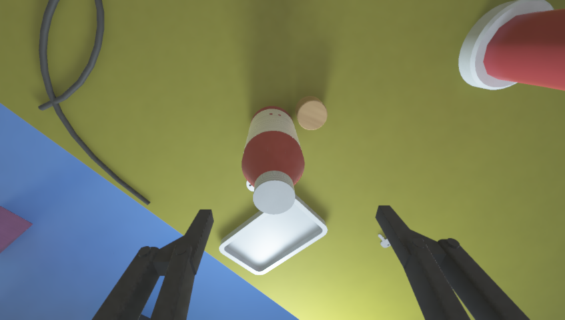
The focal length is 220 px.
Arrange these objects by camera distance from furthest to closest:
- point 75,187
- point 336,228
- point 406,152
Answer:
point 75,187 > point 336,228 > point 406,152

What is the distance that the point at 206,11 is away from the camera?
0.741 feet

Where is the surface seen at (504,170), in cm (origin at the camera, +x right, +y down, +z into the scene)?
(34.6, 1.6, 34.1)

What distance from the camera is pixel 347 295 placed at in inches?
18.67

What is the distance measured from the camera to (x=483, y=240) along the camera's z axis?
415 mm

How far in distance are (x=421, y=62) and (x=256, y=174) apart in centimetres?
24.3

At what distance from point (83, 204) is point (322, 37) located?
1376 mm

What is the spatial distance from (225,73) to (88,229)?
4.579 ft

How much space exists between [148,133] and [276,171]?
214mm

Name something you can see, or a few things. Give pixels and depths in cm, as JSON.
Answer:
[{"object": "key", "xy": [384, 241], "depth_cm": 39.8}, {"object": "tray", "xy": [273, 237], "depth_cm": 37.8}, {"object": "cylinder", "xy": [310, 113], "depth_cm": 25.6}, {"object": "bottle", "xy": [272, 160], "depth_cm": 16.8}]

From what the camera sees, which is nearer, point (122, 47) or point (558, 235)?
point (122, 47)

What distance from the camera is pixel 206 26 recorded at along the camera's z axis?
23.2cm

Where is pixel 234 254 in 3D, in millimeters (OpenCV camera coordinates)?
(-84, 167, 387)

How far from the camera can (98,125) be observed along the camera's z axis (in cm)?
27.5

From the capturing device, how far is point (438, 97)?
0.922 feet

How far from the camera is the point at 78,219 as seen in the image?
112.4 centimetres

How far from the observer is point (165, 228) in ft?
3.88

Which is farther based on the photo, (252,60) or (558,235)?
(558,235)
